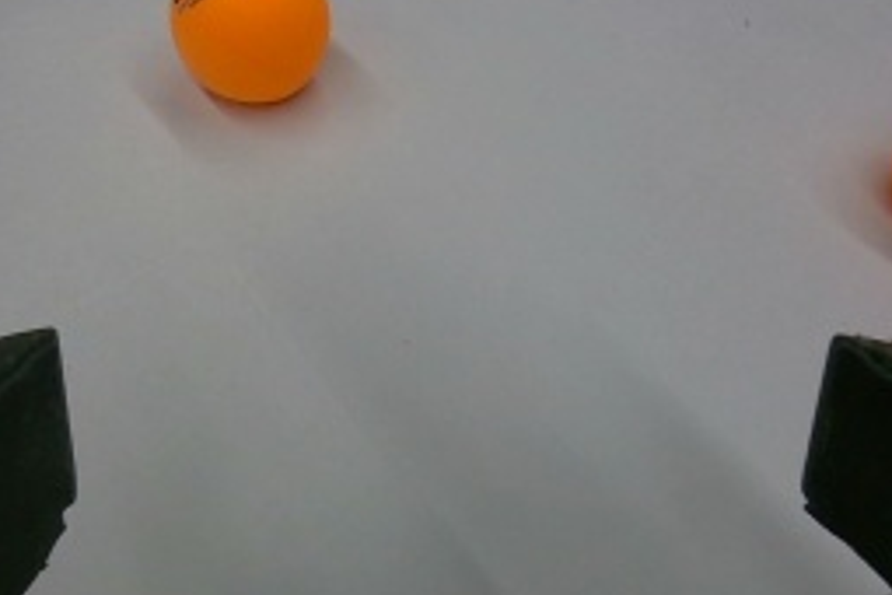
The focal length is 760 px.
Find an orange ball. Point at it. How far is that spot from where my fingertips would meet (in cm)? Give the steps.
Where the fingertips would meet: pixel (433, 355), depth ≈ 11.2 cm
Orange ball: pixel (246, 8), depth ≈ 17.3 cm
Forward = object depth - fingertip depth = 17.3 - 11.2 = 6.1 cm
Right of the fingertips ≈ -3.8 cm
Down from the fingertips ≈ -7.5 cm
Distance = sqrt(forward^2 + right^2 + down^2) = sqrt(6.1^2 + (-3.8)^2 + (-7.5)^2) = 10.4 cm
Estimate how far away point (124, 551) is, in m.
0.137
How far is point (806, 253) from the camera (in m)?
0.185
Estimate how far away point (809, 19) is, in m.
0.239
